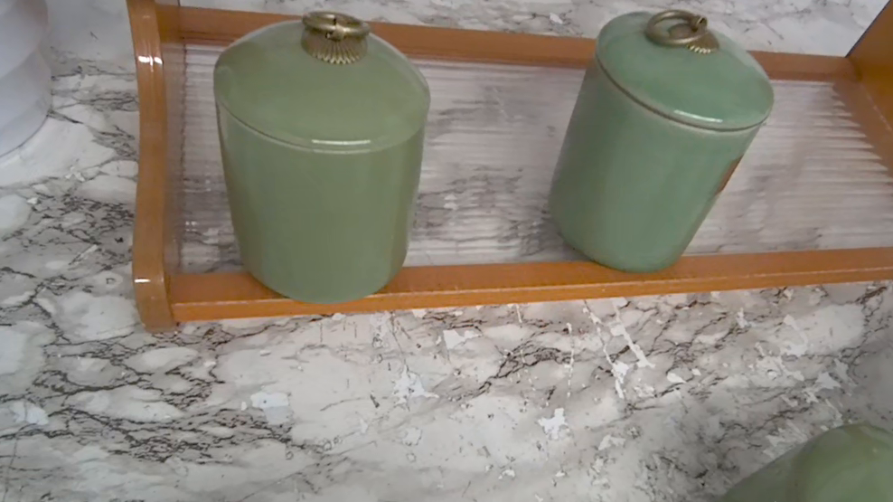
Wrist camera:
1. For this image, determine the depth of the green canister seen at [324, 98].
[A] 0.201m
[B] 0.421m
[A] 0.201m
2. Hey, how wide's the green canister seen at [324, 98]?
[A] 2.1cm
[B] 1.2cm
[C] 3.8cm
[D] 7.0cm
[D] 7.0cm
